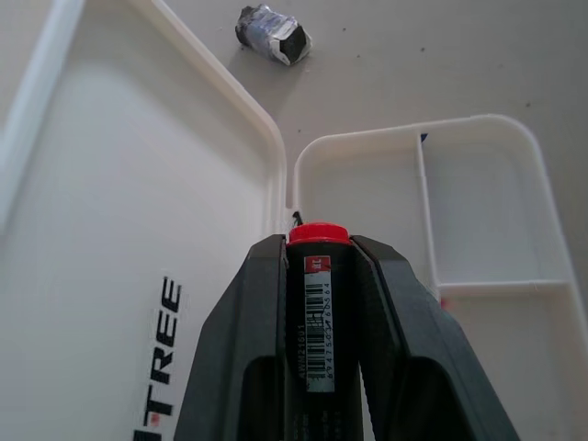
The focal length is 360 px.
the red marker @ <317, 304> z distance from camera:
8.3 cm.
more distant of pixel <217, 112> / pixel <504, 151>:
Pixel <217, 112>.
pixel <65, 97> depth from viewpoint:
9.8 cm.
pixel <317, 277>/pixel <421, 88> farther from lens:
Pixel <421, 88>.
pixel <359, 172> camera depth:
15.1 cm.
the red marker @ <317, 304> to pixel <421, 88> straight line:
12.2 cm.
